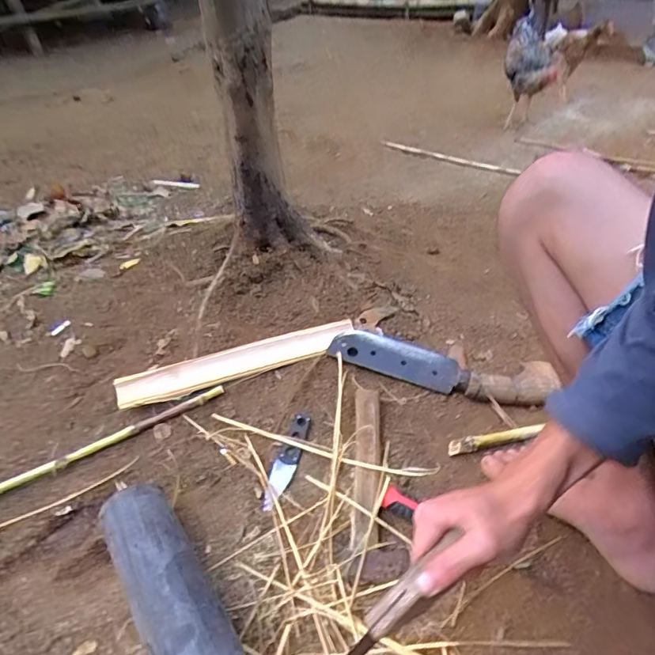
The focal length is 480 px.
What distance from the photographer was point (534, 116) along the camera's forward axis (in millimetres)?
2114

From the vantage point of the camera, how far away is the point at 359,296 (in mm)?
926

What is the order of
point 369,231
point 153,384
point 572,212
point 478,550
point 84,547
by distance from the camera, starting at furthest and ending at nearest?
point 369,231
point 153,384
point 84,547
point 572,212
point 478,550

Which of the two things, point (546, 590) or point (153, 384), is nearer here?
point (546, 590)

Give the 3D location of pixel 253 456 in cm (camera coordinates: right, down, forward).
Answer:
(-10.5, 18.4, 67.9)

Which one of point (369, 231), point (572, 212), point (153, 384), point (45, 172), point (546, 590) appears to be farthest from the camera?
point (45, 172)

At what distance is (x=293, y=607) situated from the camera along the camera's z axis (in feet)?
1.804

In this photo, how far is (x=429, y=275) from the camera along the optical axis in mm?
1035

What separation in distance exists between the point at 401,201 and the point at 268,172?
0.640m

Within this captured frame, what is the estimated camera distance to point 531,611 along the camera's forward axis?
1.788 feet

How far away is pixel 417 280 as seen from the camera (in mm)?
1004

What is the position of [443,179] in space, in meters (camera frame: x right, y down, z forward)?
(0.391, -0.500, 1.611)

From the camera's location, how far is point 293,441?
691 mm

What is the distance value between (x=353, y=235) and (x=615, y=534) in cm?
79.1

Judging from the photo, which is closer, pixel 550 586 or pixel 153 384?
pixel 550 586

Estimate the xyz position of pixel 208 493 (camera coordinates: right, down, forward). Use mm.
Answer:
(-164, 228, 658)

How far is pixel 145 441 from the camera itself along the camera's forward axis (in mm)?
718

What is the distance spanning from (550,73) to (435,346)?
1616 mm

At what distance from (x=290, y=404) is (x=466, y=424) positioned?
27.5cm

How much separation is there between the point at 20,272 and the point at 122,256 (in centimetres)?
24.1

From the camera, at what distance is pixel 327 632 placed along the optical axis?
1.742ft

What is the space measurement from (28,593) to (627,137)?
88.87 inches
